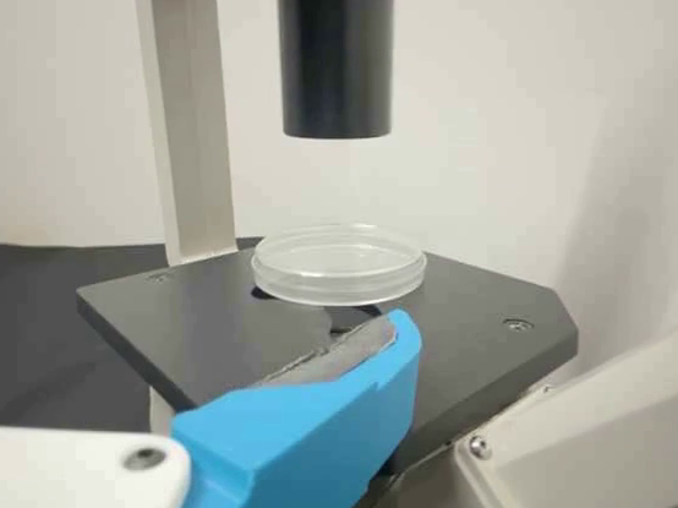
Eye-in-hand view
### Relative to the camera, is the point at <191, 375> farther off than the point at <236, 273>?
no

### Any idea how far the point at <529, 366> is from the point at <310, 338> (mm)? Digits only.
80

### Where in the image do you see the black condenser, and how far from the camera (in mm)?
<334, 44>, 203 millimeters

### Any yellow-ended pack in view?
no

